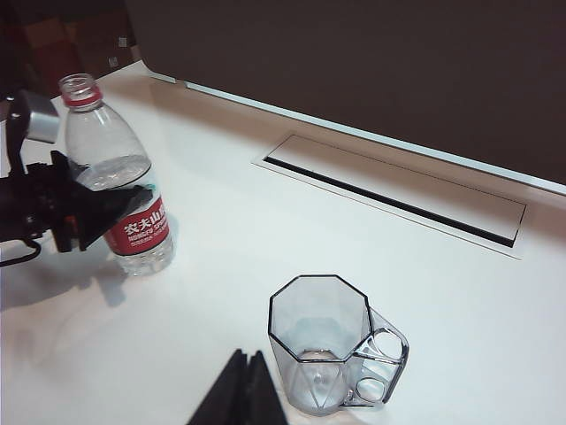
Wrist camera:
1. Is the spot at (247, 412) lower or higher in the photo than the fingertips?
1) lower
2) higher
1)
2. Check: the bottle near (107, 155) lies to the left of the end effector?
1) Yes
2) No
1)
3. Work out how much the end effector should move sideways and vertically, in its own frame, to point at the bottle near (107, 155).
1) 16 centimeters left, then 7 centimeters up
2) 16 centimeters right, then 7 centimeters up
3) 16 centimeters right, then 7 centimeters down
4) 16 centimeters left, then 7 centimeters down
4)
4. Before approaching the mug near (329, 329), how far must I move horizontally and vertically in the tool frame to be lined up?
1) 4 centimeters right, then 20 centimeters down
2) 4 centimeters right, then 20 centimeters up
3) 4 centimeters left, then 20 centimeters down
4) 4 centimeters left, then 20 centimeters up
1)
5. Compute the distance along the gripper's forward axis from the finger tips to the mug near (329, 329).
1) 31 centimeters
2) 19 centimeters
2)
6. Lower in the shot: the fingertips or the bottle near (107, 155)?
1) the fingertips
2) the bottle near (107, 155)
1)
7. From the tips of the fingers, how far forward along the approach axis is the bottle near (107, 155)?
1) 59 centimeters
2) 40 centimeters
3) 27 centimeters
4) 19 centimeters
3)
